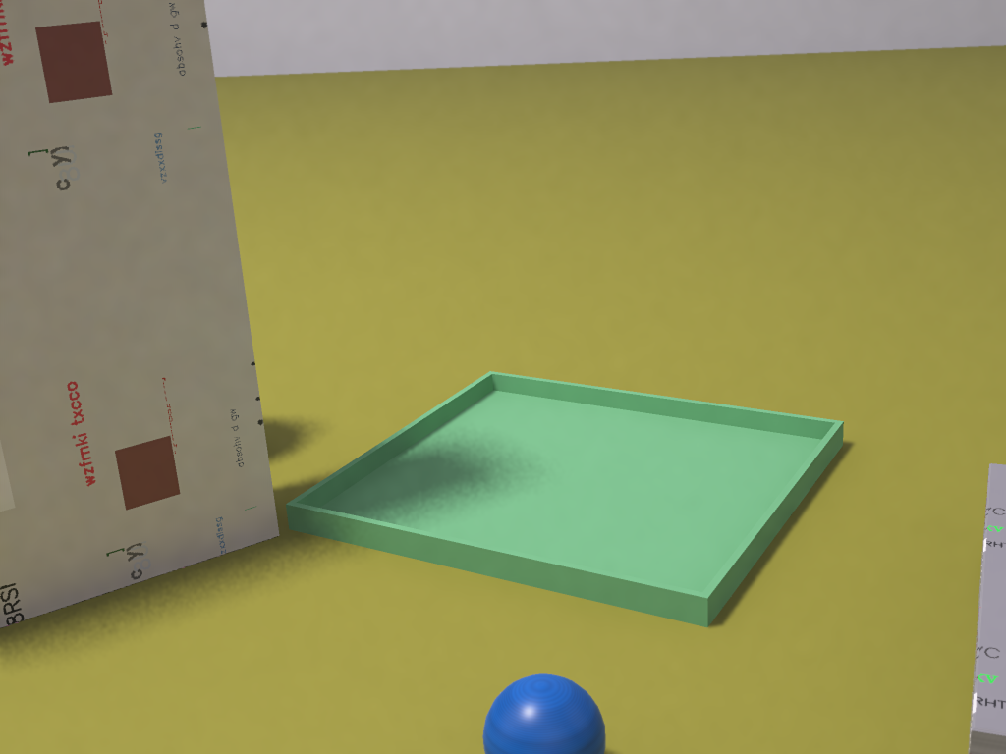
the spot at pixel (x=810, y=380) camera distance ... 0.737 m
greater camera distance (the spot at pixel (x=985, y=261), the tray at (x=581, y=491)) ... The spot at pixel (x=985, y=261)
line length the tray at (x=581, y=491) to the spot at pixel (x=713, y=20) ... 1.804 m
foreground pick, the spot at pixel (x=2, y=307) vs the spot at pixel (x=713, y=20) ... The spot at pixel (x=2, y=307)
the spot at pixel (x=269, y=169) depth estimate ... 1.488 m
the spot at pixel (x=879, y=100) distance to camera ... 1.683 m
